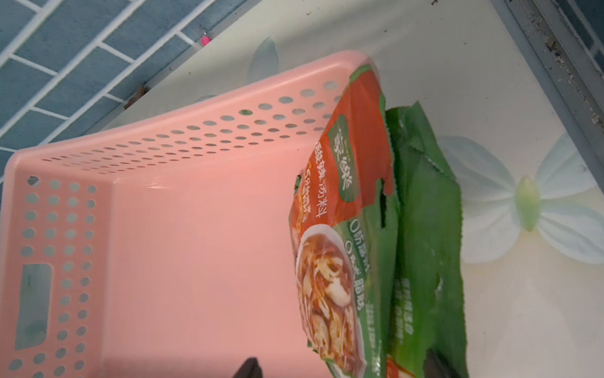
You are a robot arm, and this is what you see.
1. Guess how far the pink basket at [186, 245] is from the lens.
A) 0.30 m
B) 0.46 m
C) 0.19 m
D) 0.72 m
A
2. Is point [480, 49] farther from the camera than point [345, 146], or is it the other way around?
A) point [480, 49]
B) point [345, 146]
A
3. Calculate the distance from the pink basket at [186, 245] to point [109, 17].
A) 0.13 m
B) 0.39 m
C) 0.22 m
C
4. depth of point [152, 145]
A) 0.25 m
B) 0.47 m
C) 0.14 m
D) 0.87 m
A
